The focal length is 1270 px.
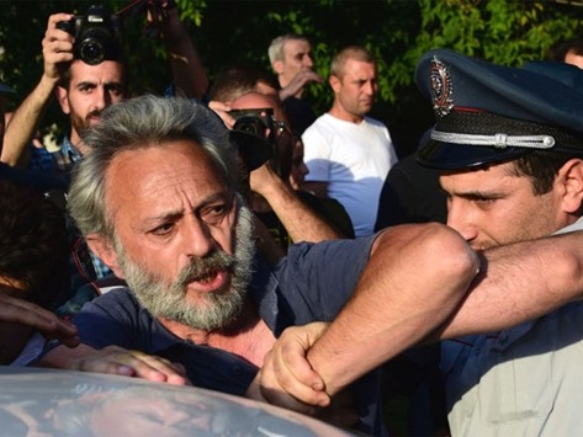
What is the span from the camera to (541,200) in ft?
9.52

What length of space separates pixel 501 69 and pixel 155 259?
3.02ft

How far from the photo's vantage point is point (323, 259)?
2.87 meters

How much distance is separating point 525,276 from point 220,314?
0.84 metres

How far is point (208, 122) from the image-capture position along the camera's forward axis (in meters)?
3.12

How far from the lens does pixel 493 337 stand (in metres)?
2.84

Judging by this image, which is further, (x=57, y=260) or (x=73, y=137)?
(x=73, y=137)

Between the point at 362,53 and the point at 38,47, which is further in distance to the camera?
the point at 38,47

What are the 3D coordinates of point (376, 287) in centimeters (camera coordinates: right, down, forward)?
(16, 13, 236)

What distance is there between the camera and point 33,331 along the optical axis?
3209 millimetres

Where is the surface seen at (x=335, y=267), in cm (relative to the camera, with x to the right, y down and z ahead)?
(10, 11, 280)

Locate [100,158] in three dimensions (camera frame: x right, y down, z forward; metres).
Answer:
(-0.47, -0.15, 3.10)

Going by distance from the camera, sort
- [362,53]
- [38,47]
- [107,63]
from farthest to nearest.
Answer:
1. [38,47]
2. [362,53]
3. [107,63]

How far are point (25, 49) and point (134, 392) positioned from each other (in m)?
10.6

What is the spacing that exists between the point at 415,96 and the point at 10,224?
34.3 ft

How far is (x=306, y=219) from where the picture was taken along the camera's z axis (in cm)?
463

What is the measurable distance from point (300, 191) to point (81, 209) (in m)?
2.24

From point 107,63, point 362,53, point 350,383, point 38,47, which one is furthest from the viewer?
point 38,47

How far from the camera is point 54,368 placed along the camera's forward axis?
2.57m

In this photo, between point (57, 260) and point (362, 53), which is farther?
point (362, 53)

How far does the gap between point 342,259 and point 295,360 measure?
0.35m

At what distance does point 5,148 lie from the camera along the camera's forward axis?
5304 mm

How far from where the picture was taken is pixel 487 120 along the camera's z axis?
297 centimetres
